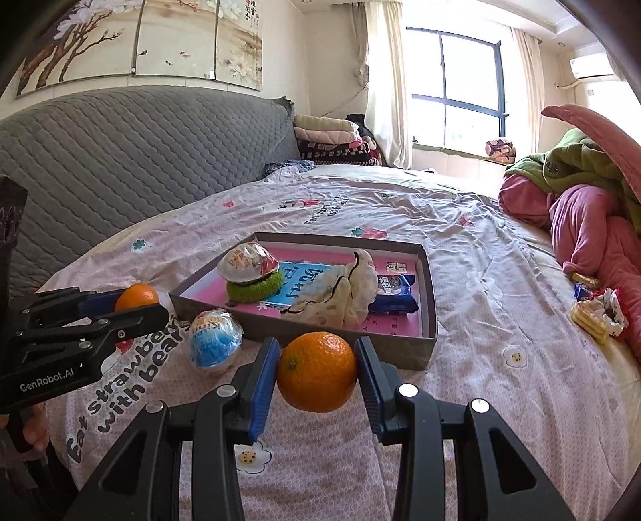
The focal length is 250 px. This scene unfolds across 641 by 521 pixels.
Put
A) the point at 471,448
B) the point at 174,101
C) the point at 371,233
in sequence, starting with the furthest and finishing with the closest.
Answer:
the point at 174,101 → the point at 371,233 → the point at 471,448

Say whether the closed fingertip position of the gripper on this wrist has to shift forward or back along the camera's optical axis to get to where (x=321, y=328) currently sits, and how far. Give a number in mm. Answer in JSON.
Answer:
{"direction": "forward", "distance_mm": 81}

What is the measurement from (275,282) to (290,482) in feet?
0.755

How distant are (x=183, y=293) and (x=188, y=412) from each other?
10.27 inches

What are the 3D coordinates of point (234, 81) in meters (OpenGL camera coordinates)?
(-0.573, 1.370, -1.212)

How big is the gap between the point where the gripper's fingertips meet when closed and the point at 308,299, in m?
0.120

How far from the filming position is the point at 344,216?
0.581 m

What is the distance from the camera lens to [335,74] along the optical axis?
208.3 centimetres

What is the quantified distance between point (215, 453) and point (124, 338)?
0.343ft

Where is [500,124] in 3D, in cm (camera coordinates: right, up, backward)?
(251.1, 215.0, -216.4)

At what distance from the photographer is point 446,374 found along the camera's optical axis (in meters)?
0.189

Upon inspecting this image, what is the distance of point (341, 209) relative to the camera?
0.632 meters

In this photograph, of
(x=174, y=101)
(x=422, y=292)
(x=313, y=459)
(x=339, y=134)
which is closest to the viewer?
(x=313, y=459)

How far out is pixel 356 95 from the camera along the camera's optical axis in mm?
2159

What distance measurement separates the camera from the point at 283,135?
1.532 meters

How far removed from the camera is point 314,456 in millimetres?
140

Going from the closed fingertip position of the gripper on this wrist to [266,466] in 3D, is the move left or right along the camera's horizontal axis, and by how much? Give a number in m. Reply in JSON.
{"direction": "left", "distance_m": 0.037}

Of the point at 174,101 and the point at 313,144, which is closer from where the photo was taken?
the point at 174,101

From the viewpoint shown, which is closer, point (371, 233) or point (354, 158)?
point (371, 233)

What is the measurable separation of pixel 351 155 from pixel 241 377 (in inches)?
79.23

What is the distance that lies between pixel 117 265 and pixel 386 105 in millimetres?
2732

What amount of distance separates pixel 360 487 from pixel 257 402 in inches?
4.37

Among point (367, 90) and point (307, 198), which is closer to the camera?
point (307, 198)

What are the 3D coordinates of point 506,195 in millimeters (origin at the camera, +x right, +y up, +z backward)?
(704, 318, -676)

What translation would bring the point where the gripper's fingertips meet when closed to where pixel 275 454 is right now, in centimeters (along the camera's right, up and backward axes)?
(-3.2, -8.8, -1.3)

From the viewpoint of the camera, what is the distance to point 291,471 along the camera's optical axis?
13.1cm

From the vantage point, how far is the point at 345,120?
1672 mm
